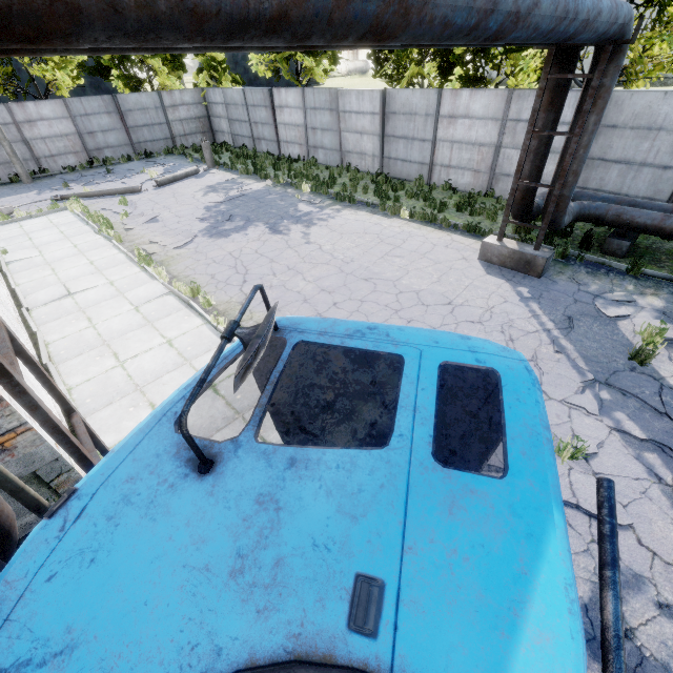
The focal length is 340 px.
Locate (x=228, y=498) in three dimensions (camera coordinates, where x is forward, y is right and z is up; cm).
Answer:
(156, -50, -76)

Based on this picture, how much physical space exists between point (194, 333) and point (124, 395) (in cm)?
197

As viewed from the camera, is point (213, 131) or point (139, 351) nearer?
point (139, 351)

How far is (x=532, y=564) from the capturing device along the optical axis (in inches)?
51.8

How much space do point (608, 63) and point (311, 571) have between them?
10.2 m

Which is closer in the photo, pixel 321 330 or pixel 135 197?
pixel 321 330

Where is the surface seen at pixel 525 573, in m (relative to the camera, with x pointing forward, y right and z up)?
(1.30, 0.73, -0.91)

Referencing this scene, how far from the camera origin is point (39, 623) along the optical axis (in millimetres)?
1317

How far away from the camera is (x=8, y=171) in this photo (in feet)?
64.3

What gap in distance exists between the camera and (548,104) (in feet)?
25.5

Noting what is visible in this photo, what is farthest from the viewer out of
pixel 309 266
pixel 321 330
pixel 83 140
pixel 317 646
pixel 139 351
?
pixel 83 140

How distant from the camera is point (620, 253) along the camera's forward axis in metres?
9.65

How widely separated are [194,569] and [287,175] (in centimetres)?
1911

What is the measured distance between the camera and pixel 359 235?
1181cm

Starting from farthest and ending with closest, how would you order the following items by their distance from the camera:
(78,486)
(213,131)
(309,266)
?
1. (213,131)
2. (309,266)
3. (78,486)

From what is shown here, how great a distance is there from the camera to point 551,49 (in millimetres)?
6961

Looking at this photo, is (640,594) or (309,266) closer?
(640,594)

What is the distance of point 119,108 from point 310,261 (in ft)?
73.8

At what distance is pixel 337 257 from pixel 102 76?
28.7 meters

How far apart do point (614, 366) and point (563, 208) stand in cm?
447

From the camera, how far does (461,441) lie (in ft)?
10.6

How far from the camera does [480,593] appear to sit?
4.14 feet

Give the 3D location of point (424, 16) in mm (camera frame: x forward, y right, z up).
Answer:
(2766, 722, 2632)
